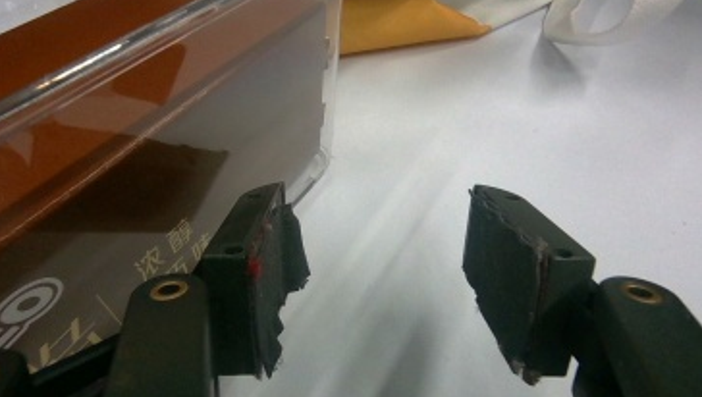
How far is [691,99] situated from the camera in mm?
201

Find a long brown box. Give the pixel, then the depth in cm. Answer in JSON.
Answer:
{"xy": [76, 118], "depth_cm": 6.3}

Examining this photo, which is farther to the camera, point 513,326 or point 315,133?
point 315,133

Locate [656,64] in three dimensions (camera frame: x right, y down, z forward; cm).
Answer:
(15.6, -6.9, 21.8)

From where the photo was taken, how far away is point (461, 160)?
0.16 m

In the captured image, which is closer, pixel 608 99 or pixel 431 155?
pixel 431 155

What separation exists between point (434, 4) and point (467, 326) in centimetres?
14.2

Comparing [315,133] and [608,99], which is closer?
[315,133]

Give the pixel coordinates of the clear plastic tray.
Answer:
(317,89)

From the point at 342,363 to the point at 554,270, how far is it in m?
0.06

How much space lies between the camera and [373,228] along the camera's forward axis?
0.14 metres

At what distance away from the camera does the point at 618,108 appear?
0.630 ft

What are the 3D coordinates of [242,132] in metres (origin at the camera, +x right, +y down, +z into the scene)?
(-0.025, -0.015, 0.095)

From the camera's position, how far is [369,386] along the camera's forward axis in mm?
106

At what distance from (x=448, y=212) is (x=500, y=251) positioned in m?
0.06

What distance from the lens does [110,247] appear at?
74 mm

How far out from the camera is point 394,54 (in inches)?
8.06

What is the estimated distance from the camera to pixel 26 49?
82mm

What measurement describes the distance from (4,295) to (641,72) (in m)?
0.26
